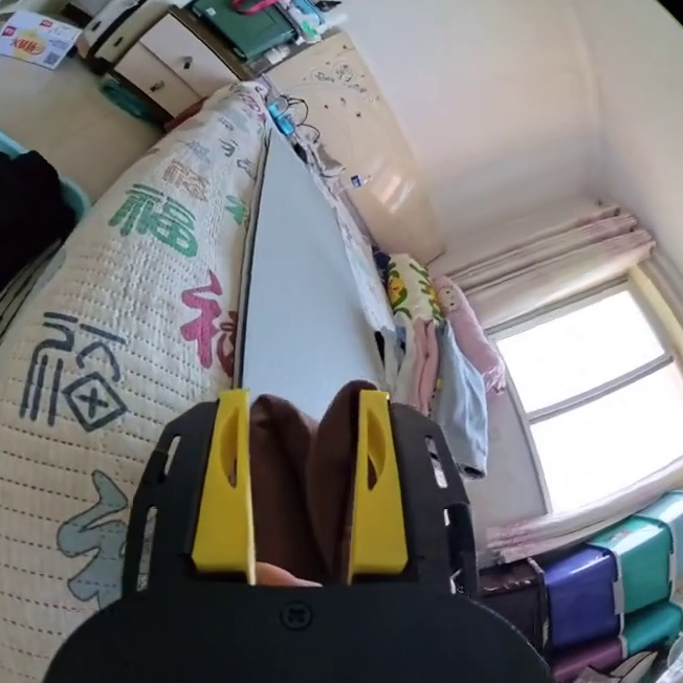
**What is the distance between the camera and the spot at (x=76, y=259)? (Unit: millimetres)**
163

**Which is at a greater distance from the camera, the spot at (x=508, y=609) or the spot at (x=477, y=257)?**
spot at (x=477, y=257)

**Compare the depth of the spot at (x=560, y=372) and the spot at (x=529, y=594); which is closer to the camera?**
spot at (x=529, y=594)

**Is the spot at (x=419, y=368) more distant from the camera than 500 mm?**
Yes

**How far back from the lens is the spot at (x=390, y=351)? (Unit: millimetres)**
873

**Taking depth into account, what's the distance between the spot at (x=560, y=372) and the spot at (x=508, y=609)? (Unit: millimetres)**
1741

